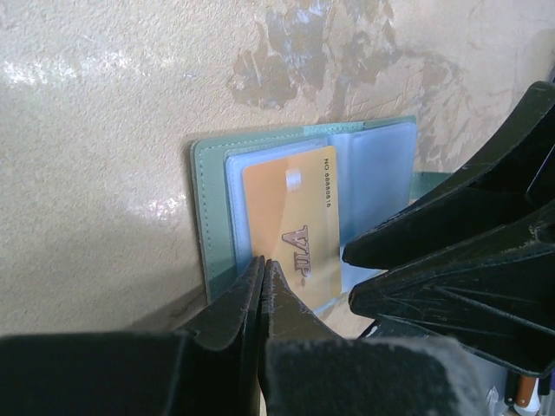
Along the viewing direction, how far away is the spot at [287, 309] in centimetres?
Answer:
approx. 9.0 centimetres
Depth-wise, the spot at [123, 276] or the spot at [298, 289]: which comes first?
Answer:
the spot at [123, 276]
How far off is the spot at [501, 395] from whoever took this picture in centimetres?
Answer:
approx. 63.6 centimetres
I'd like the distance from the camera to the spot at [101, 182]. Use centimetres.
Answer:
approx. 10.9 centimetres
